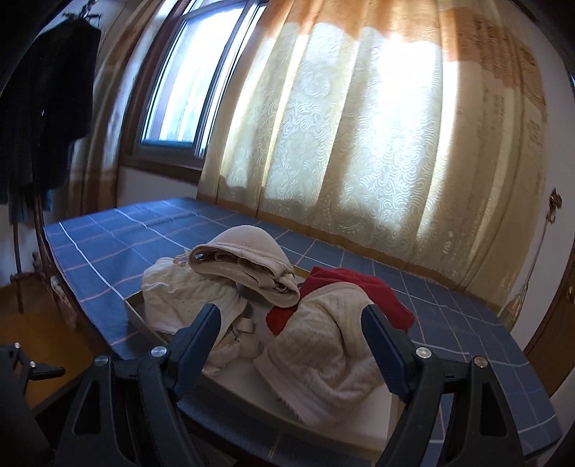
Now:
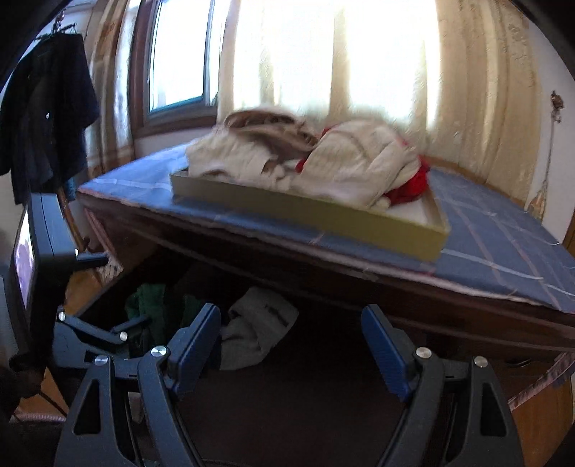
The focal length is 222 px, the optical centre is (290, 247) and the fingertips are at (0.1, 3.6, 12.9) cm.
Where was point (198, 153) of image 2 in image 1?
[154, 294]
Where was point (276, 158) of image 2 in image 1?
[243, 309]
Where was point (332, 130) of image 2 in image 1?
[316, 298]
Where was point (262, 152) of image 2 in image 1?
[228, 301]
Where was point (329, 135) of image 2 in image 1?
[311, 307]
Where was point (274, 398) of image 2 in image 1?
out of view
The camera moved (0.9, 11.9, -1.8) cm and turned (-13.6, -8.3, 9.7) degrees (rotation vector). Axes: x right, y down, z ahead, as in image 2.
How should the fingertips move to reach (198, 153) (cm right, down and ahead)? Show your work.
In image 1: (154, 294)
Lens distortion: too large to triangulate
Depth ≈ 20.5 cm
Right of the camera ≈ -9.7 cm
Down from the camera ≈ -10.0 cm
From the fingertips = (right, down, depth) - fingertips = (-9.7, -10.0, 20.5) - (0.1, 3.6, 12.9) = (-9.8, -13.6, 7.6) cm
Would closing now pinch that exact spot? no
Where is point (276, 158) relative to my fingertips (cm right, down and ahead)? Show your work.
In image 1: (243, 309)
Lens distortion: too large to triangulate
Depth ≈ 23.1 cm
Right of the camera ≈ -1.5 cm
Down from the camera ≈ -9.8 cm
From the fingertips = (right, down, depth) - fingertips = (-1.5, -9.8, 23.1) - (0.1, 3.6, 12.9) = (-1.6, -13.4, 10.2) cm
Would closing now pinch that exact spot? no
